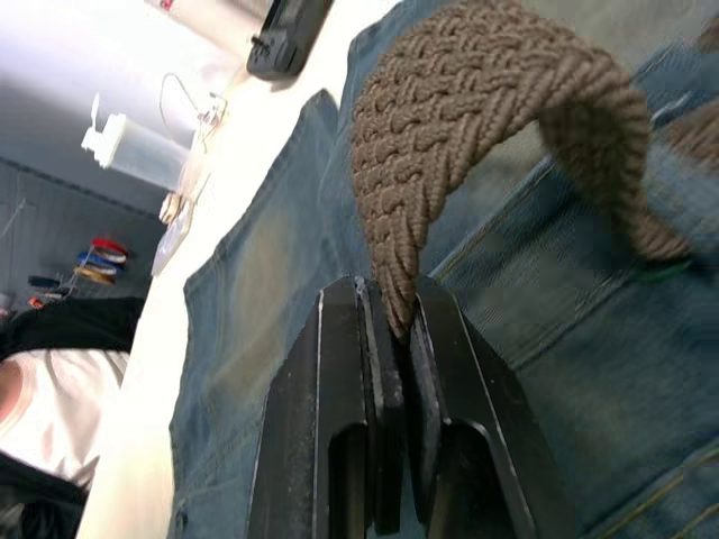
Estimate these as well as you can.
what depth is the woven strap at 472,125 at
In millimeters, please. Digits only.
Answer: 67
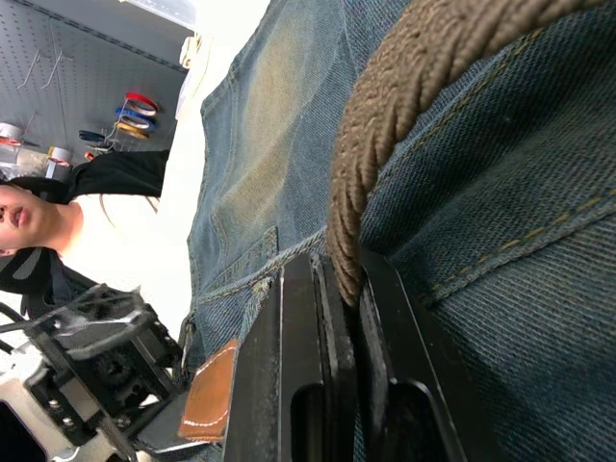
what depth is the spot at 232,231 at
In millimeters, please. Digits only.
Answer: 265
